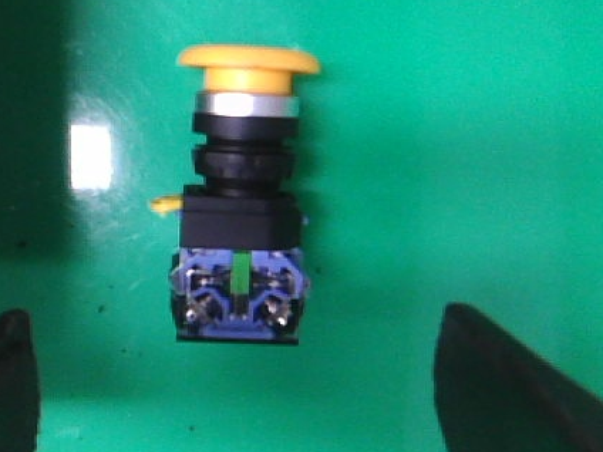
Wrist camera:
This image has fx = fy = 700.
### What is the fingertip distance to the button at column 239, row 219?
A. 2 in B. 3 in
B.

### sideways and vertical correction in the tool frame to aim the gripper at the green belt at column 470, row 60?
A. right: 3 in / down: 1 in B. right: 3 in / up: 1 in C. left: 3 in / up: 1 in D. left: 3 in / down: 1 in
B.

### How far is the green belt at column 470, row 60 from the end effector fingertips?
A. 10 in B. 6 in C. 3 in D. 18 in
B.

